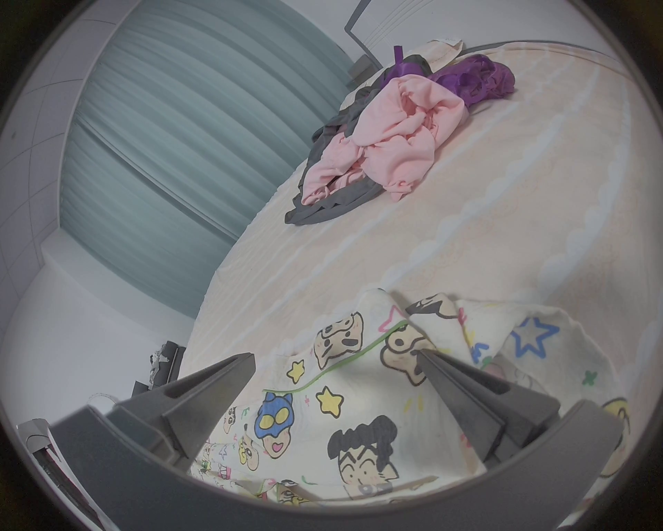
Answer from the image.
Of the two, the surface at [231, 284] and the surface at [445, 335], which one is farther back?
The surface at [231, 284].

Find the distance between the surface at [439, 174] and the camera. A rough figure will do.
6 inches.

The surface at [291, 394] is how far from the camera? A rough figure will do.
5 inches.

